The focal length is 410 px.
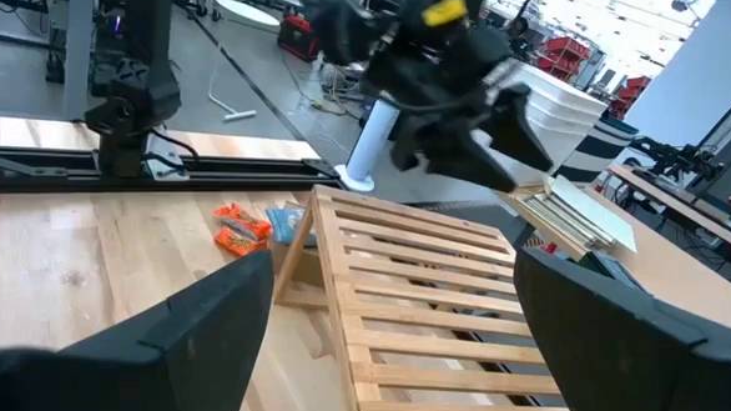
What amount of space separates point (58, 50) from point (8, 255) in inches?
96.13

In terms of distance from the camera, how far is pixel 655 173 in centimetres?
287.4

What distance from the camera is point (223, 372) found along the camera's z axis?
77mm

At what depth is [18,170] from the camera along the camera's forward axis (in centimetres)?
46.7

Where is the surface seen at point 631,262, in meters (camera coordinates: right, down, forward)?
(0.775, 0.167, 1.187)

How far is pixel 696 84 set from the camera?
4.13 meters

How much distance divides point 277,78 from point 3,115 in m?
2.42

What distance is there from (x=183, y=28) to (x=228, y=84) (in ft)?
4.31

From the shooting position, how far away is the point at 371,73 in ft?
1.44

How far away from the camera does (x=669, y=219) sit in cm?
280.8

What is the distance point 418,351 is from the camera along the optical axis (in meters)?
0.29

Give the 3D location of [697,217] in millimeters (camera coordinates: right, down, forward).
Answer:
(2032, 77, 2500)

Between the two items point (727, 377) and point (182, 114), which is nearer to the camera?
point (727, 377)

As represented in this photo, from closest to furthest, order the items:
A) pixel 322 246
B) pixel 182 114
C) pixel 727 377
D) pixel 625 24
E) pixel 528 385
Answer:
pixel 727 377, pixel 528 385, pixel 322 246, pixel 182 114, pixel 625 24

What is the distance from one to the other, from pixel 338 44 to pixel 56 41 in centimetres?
262.5

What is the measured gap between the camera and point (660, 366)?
63 mm

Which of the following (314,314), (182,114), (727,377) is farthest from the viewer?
(182,114)

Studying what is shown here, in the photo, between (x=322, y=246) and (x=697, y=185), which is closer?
(x=322, y=246)

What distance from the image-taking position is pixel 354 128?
363.1 cm

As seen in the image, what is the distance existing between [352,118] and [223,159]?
3248 mm

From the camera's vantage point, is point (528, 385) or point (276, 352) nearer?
point (528, 385)

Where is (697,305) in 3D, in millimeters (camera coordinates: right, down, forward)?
(914, 275, 1125)

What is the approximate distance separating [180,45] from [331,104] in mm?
1441
